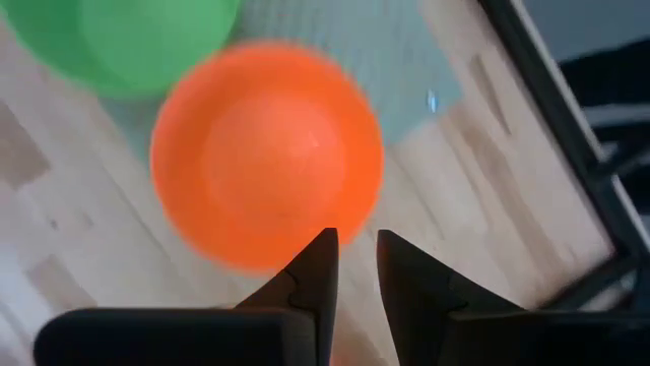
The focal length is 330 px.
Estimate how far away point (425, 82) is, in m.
0.37
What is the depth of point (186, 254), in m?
0.36
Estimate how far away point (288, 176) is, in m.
0.20
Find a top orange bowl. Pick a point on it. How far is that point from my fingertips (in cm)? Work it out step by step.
Where the fingertips would meet: pixel (357, 243), depth ≈ 10.9 cm
Top orange bowl: pixel (267, 151), depth ≈ 19.2 cm
Ahead = object depth - fingertip depth = 19.2 - 10.9 = 8.3 cm
Right of the fingertips ≈ -4.4 cm
Down from the fingertips ≈ -3.9 cm
Total distance = sqrt(ahead^2 + right^2 + down^2) = sqrt(8.3^2 + (-4.4)^2 + (-3.9)^2) = 10.2 cm
